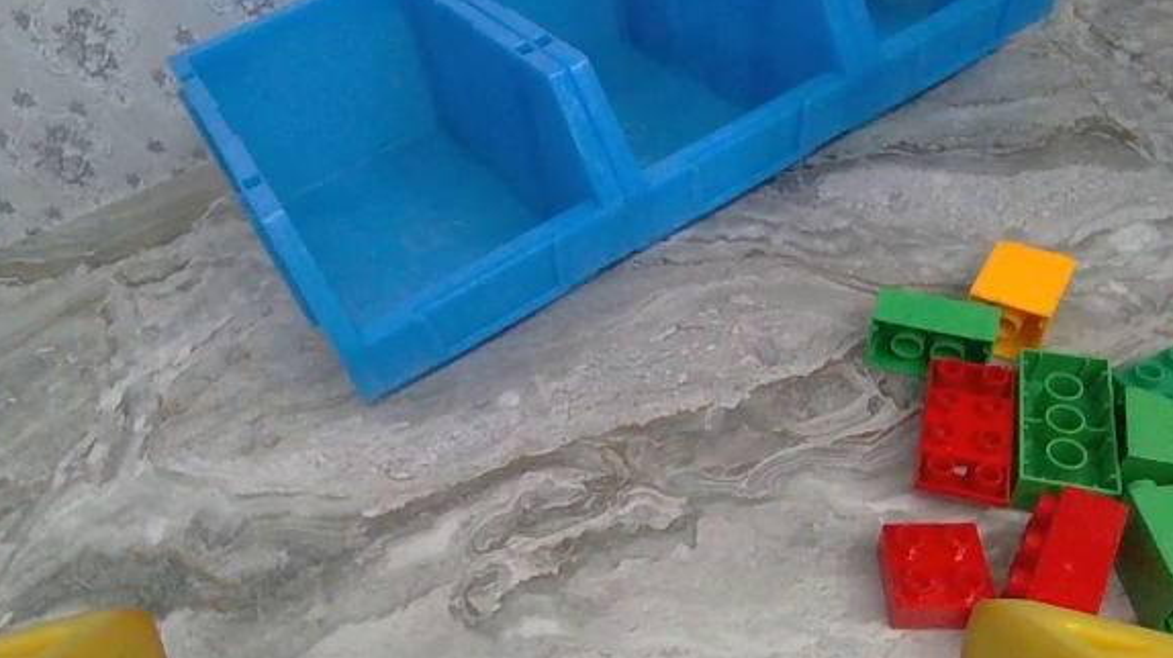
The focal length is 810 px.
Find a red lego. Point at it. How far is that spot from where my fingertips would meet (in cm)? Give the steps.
Where the fingertips would meet: at (556, 652), depth ≈ 9.3 cm
Red lego: at (936, 579), depth ≈ 27.3 cm
Forward = object depth - fingertip depth = 27.3 - 9.3 = 18.0 cm
Right of the fingertips ≈ 13.3 cm
Down from the fingertips ≈ 4.3 cm
Straight-line distance = √(forward² + right² + down²) = √(18.0² + 13.3² + 4.3²) = 22.8 cm
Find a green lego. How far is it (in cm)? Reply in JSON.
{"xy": [1155, 544], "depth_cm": 25.4}
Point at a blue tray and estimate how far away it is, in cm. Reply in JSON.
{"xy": [460, 129], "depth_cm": 52.2}
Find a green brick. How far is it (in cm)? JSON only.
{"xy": [918, 327], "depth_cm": 32.9}
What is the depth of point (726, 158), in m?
0.402
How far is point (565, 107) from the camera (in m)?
0.368
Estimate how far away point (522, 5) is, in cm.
54.4
